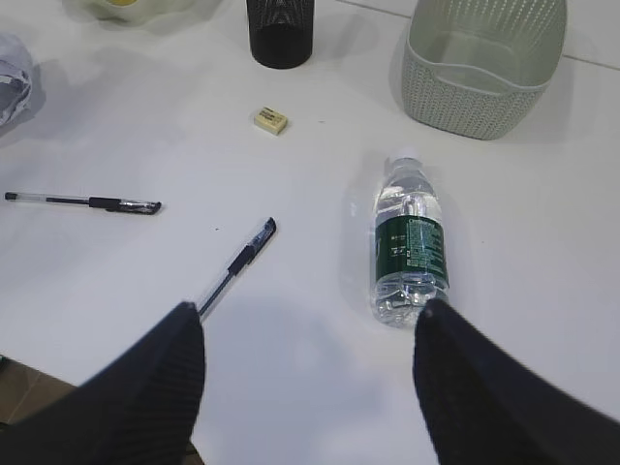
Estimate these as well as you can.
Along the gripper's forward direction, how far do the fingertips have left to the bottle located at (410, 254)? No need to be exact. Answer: Approx. 0.24 m.
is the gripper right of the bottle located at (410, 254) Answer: no
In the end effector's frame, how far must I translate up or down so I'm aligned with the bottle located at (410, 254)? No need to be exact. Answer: 0.12 m down.
